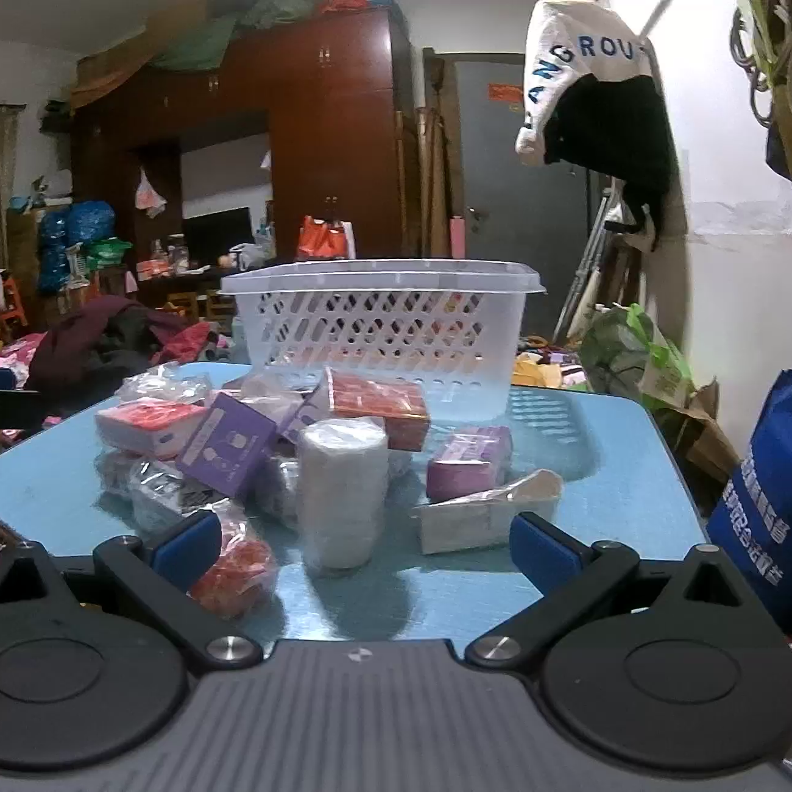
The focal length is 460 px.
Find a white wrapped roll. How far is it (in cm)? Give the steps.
Location: (342, 494)
Endpoints: (296, 493), (386, 495)
Apparent size = √((386 − 296)² + (495 − 493)²) = 90 px
True size ≈ 4.3 cm
Distance from the camera = focal length × true size / apparent size = 460 × 4.3 / 90 = 22.0 cm
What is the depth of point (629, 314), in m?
0.735
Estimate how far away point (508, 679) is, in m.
0.052
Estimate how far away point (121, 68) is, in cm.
231.5
